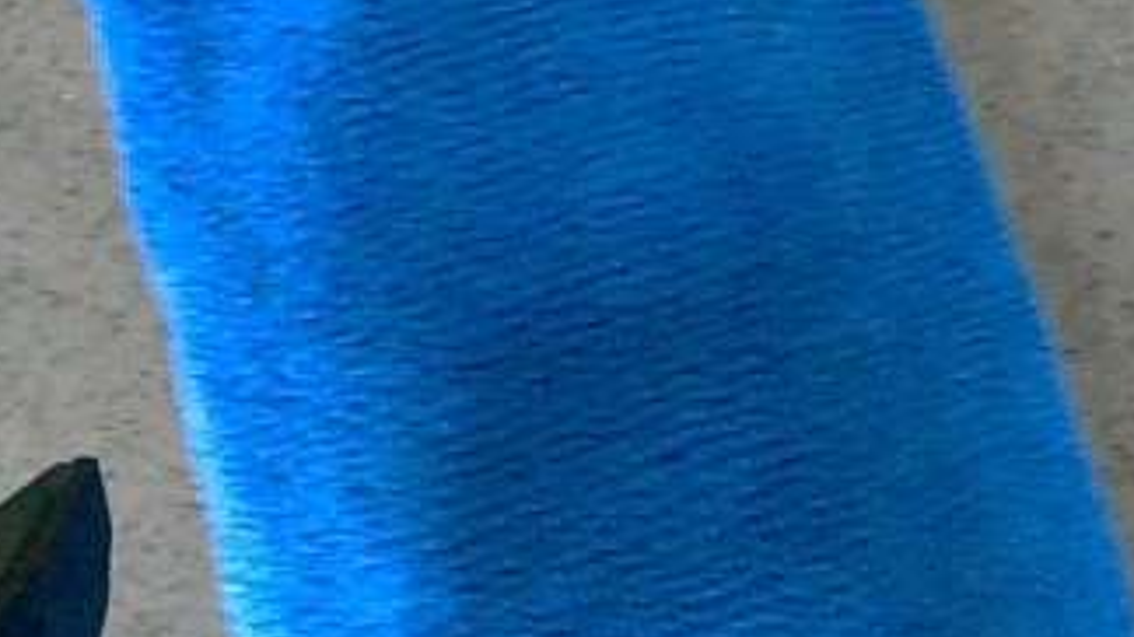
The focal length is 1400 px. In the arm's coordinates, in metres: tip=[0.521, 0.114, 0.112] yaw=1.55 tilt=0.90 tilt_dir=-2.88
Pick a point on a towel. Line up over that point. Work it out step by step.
Towel: at (568, 309)
Where the gripper would land: (740, 567)
Gap right in the image ≈ -0.014 m
Gap up in the image ≈ 0.024 m
Image right, in the arm's axes = (cos(yaw), sin(yaw)) = (cos(1.55), sin(1.55)) = (0.021, 1.000)
Image up, in the arm's axes = (-sin(yaw), cos(yaw)) = (-1.000, 0.021)
Move = gap right × image right + gap up × image up = -0.014 × (0.021, 1.000) + 0.024 × (-1.000, 0.021) = (-0.024, -0.013) m
Goal = tip + move = (0.521, 0.114) + (-0.024, -0.013) = (0.497, 0.101) m
Length of the move = √((-0.024)² + (-0.013)²) = 0.027 m
Lined up to begin with (within 0.02 m)? 0.027 ≥ 0.02, so no
